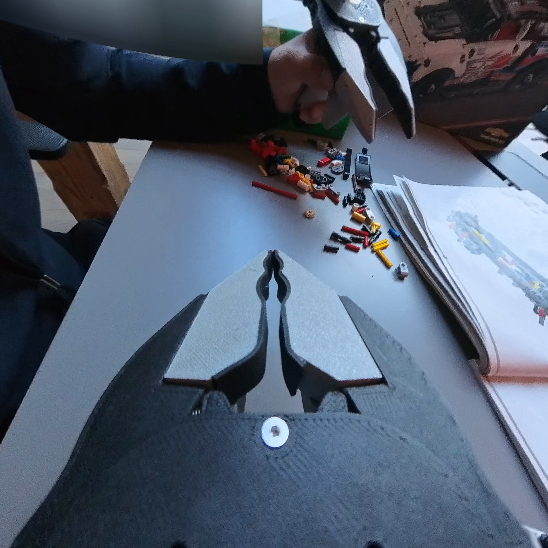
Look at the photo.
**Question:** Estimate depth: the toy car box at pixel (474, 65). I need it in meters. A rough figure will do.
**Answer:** Looks like 0.43 meters.

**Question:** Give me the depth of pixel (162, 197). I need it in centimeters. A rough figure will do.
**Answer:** 27 centimeters from the camera.

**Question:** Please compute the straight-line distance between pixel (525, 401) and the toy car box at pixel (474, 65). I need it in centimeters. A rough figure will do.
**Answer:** I get 58 centimeters.

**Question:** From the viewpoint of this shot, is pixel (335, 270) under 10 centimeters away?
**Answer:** no

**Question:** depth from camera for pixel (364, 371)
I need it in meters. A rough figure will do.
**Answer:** Somewhere near 0.07 meters.

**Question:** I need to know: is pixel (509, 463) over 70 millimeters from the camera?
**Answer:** yes

